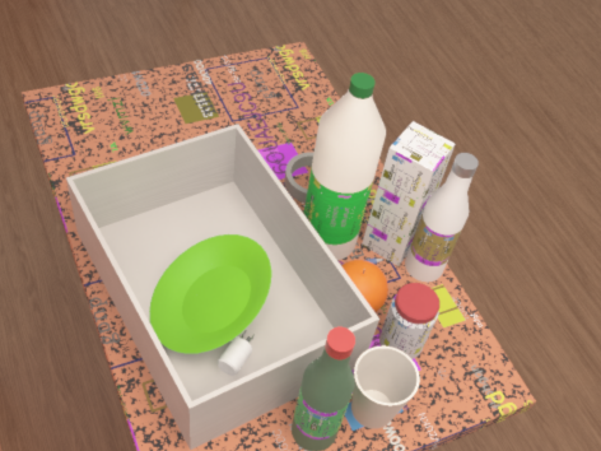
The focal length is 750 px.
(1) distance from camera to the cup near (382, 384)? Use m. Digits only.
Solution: 0.980
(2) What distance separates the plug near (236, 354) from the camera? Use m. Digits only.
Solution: 0.971
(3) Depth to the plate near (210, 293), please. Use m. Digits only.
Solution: 1.032
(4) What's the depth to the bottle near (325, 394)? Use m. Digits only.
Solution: 0.820
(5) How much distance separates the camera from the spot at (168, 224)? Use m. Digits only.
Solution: 1.134
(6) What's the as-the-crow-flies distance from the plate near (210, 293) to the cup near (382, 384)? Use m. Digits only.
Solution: 0.266
